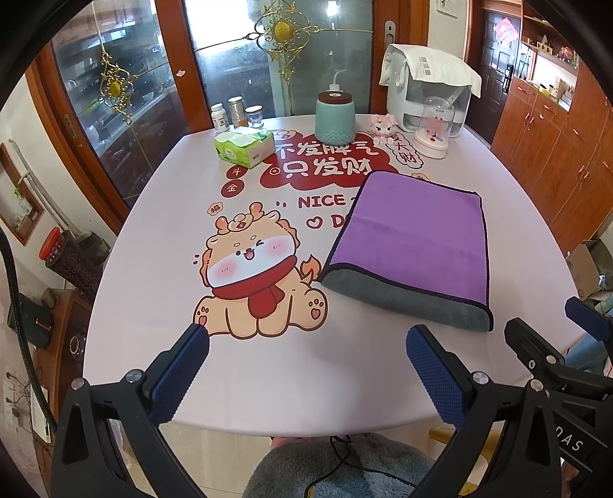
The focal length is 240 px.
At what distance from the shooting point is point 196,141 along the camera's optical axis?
0.689 m

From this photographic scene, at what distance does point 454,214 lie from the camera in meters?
0.418

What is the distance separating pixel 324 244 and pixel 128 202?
49.50 inches

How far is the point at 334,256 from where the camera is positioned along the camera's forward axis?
0.381 m

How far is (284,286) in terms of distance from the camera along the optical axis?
362 mm

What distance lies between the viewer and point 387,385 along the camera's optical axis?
0.268m

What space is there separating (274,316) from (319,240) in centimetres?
15.1

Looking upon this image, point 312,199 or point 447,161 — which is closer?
point 312,199

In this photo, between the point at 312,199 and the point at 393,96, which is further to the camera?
the point at 393,96

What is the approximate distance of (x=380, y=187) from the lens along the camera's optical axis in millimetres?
470

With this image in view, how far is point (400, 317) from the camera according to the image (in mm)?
319

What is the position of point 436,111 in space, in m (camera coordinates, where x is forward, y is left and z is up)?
(0.454, -0.342, 0.387)

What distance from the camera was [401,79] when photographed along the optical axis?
47.5cm

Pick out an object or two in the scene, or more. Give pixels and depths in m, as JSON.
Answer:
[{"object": "white appliance", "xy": [425, 90], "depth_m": 0.498}, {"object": "tissue pack", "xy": [245, 148], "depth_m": 0.498}, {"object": "domed ornament", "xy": [435, 128], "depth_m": 0.494}, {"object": "teal canister", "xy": [336, 117], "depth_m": 0.510}, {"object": "pink toy", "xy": [381, 126], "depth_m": 0.545}]

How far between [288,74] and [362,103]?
0.969ft

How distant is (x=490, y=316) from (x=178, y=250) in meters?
0.567

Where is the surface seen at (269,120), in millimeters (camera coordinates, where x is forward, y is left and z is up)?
(718, 122, 487)

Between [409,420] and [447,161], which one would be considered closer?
[409,420]
